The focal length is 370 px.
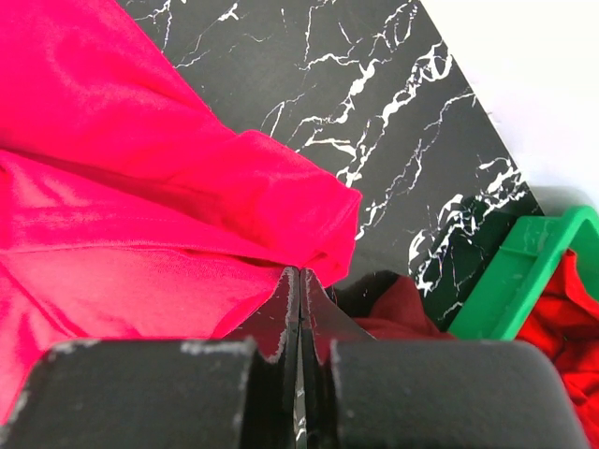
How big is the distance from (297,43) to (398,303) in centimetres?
20.1

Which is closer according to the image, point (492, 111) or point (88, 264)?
point (88, 264)

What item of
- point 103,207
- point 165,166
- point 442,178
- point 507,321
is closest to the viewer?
point 103,207

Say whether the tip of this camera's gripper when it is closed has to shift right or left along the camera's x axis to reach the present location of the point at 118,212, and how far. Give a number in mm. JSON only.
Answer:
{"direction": "left", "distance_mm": 94}

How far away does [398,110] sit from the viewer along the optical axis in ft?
0.949

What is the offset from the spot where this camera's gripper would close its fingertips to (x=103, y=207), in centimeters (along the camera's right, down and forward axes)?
(-10.0, -3.0, 3.7)

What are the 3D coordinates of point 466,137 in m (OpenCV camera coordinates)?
(0.145, -0.081, 0.323)

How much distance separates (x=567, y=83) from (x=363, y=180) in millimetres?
160

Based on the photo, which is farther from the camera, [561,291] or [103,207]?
[561,291]

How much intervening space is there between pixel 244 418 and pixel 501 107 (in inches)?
13.91

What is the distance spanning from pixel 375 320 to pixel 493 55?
223 mm

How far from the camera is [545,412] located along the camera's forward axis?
0.098ft

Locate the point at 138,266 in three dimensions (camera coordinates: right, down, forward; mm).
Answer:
(-92, 21, 202)

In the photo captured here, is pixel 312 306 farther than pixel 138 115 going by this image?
No

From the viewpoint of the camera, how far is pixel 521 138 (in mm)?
327

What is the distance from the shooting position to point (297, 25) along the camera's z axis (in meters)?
0.246

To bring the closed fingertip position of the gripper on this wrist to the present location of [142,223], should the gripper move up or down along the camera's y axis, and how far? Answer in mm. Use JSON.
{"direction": "up", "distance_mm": 22}

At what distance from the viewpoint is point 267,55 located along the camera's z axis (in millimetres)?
240

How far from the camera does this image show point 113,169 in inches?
8.04

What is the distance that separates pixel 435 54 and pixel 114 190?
0.860 feet

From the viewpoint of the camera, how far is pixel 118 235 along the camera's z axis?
18.5 centimetres

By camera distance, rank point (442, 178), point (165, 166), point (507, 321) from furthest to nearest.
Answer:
point (442, 178) > point (507, 321) > point (165, 166)

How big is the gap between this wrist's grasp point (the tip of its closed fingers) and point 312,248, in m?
0.093

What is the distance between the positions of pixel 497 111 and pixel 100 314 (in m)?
0.344

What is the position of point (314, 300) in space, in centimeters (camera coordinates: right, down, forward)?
(0.3, 2.1, 10.7)

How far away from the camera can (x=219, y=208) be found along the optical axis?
0.728 ft

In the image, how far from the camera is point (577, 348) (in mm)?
330
